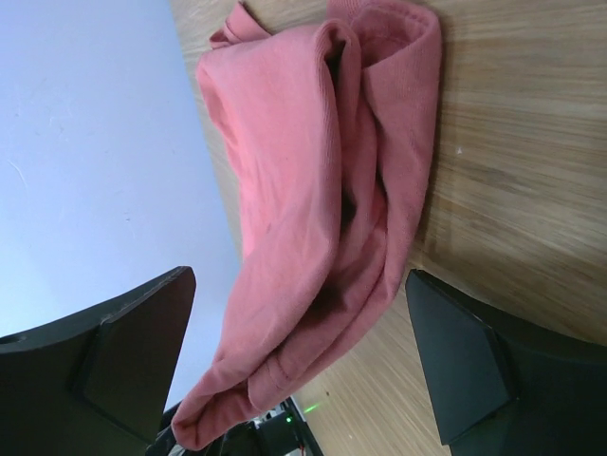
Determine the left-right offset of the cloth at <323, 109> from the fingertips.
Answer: right by 0.9 cm
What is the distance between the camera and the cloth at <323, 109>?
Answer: 12.8 cm
